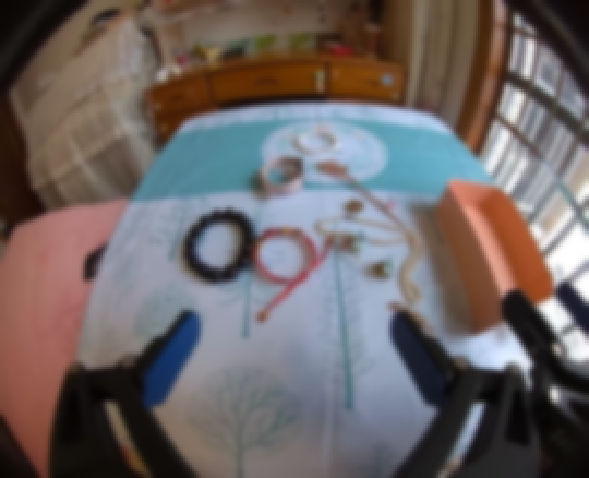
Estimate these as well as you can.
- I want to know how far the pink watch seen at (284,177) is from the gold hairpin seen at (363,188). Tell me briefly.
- It's about 0.107 m.
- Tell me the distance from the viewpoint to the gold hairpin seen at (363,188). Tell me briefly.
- I'd estimate 0.270 m.
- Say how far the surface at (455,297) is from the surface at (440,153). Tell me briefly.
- Roughly 0.293 m.
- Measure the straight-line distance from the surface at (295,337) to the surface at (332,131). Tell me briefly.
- I get 0.352 m.
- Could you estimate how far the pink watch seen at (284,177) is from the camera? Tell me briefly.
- About 0.299 m from the camera.
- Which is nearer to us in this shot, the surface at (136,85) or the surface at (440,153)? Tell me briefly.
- Should be the surface at (440,153).
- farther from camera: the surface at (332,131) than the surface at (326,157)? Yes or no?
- yes
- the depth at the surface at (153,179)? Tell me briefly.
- 0.332 m from the camera.
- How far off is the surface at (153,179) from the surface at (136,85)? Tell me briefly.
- Looks like 0.980 m.
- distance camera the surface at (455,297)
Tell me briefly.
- Around 0.186 m.
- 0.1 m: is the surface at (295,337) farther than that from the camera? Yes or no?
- yes
